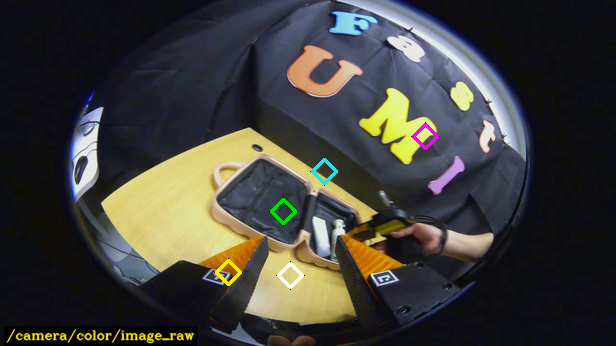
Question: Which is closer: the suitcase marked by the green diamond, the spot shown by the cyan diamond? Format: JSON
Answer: {"estimate": "suitcase marked by the green diamond"}

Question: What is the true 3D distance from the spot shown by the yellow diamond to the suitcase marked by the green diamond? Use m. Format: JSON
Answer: {"estimate_m": 0.298}

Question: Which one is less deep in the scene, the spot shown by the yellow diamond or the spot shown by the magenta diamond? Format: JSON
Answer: {"estimate": "spot shown by the yellow diamond"}

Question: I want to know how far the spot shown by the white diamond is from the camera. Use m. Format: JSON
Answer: {"estimate_m": 0.276}

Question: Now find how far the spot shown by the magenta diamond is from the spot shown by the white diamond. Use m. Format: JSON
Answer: {"estimate_m": 0.823}

